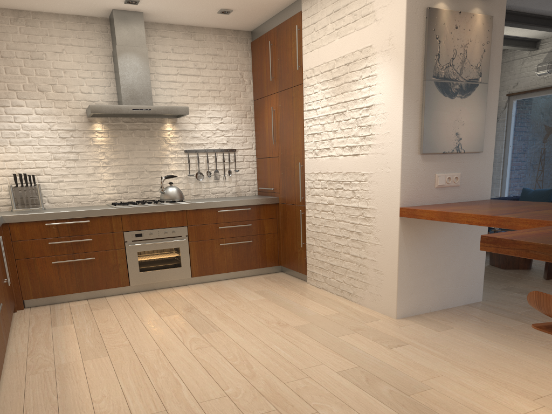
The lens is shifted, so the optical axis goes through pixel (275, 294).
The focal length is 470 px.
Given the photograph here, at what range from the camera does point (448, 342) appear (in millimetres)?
3363

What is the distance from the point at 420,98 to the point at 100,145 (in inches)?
134

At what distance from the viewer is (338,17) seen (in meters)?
4.00

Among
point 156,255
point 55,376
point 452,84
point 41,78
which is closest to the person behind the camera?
point 55,376

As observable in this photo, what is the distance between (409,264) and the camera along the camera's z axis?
3834mm

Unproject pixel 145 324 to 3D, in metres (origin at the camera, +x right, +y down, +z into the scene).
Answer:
(-1.12, 0.25, 4.02)

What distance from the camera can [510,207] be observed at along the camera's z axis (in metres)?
3.32

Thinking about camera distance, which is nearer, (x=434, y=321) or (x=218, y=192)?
(x=434, y=321)

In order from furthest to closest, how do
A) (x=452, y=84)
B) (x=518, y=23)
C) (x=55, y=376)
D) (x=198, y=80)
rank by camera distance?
(x=518, y=23)
(x=198, y=80)
(x=452, y=84)
(x=55, y=376)

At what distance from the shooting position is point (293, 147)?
502cm

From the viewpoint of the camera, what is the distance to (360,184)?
406cm

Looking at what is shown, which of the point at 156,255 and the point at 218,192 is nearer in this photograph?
the point at 218,192

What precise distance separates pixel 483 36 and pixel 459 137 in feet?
2.51

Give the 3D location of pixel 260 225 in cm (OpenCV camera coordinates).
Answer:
(-18, -81, 550)

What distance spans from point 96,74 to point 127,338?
303 centimetres

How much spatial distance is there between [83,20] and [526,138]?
6.96m

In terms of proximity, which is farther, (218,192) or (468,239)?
(218,192)

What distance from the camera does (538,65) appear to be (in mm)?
7322

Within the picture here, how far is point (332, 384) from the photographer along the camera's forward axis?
2.78 m

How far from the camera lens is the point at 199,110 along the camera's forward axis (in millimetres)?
5493

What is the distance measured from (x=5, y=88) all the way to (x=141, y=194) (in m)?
1.62

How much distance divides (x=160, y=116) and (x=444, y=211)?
11.3 ft

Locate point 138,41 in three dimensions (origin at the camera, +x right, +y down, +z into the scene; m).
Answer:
(-1.40, -2.58, 4.78)
